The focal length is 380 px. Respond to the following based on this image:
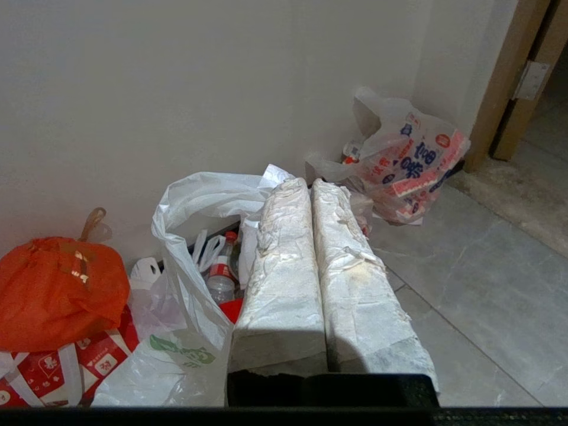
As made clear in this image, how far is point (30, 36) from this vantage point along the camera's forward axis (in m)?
0.523

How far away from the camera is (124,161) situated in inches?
28.10

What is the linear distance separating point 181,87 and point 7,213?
1.220 feet

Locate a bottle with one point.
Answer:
(219,277)

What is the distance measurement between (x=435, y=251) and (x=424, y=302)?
15.8 cm

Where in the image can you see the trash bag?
(179,277)

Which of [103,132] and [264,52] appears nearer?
[103,132]

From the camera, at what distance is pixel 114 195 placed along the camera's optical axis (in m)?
0.743

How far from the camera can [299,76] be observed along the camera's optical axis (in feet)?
2.771

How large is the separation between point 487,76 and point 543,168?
0.409 meters

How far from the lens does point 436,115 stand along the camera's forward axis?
1.080 metres

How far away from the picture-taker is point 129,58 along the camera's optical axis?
61.7 cm

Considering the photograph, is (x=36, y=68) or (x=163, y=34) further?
(x=163, y=34)

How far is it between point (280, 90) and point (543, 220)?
782mm

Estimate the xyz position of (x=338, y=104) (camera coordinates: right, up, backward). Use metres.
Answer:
(0.135, 0.273, -0.970)

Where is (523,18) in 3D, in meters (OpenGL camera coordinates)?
(0.555, 0.452, -0.897)

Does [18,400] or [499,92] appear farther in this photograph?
[499,92]

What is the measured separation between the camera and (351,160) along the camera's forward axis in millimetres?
1060

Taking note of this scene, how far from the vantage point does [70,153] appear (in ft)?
2.121
